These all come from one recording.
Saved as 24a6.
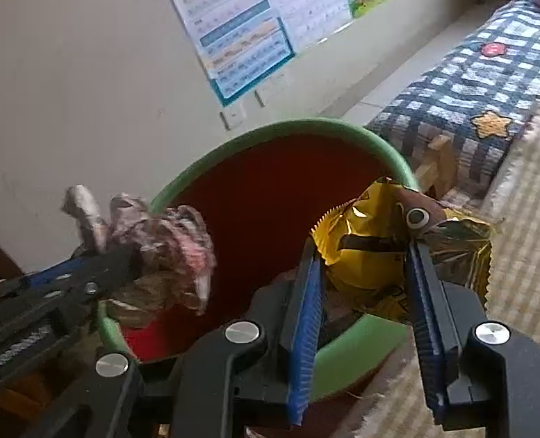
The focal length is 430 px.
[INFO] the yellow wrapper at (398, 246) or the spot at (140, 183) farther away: The spot at (140, 183).
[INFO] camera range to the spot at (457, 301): 84 millimeters.
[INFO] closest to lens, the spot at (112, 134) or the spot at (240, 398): The spot at (240, 398).
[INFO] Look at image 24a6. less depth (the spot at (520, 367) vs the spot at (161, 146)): The spot at (520, 367).
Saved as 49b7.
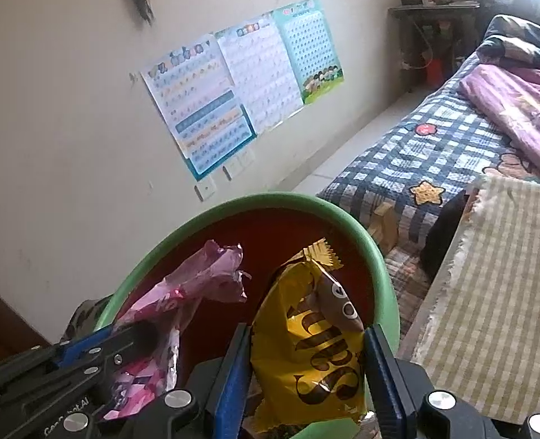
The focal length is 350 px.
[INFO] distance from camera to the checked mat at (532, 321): 184 millimeters.
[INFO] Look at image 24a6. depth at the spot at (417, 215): 117 millimeters.
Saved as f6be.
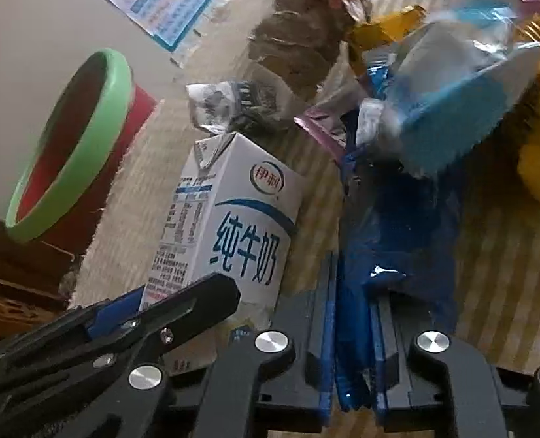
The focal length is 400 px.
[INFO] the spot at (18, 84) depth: 1274 millimeters.
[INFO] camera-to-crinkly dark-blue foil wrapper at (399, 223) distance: 108 millimeters.
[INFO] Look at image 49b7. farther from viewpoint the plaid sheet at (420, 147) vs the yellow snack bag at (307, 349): The plaid sheet.
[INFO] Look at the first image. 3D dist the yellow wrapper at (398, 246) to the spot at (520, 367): 59 millimeters.
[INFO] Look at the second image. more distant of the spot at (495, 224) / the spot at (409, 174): The spot at (409, 174).
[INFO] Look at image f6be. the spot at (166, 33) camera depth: 1582 millimeters.
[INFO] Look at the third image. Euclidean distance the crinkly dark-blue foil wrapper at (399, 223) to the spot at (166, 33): 1746 millimeters.
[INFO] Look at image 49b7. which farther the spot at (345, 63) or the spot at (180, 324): The spot at (345, 63).
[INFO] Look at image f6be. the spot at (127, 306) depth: 182 millimeters.
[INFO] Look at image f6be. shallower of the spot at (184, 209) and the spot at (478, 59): The spot at (478, 59).
